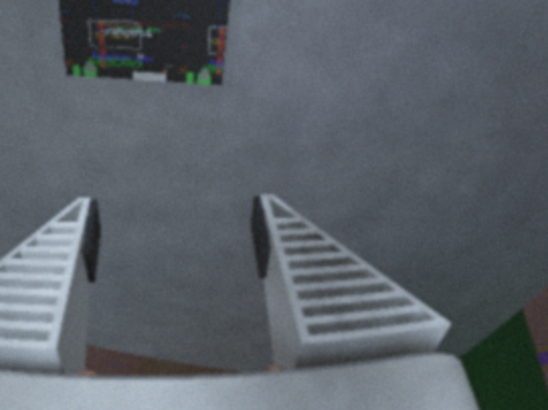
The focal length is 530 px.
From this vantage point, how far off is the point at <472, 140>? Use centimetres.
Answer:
62.3 cm.
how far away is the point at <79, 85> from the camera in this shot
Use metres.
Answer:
0.521 m.
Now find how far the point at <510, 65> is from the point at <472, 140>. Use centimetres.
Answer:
11.0 cm.
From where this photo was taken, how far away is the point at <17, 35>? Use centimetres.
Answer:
46.7 cm.
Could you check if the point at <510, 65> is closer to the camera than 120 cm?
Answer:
Yes.
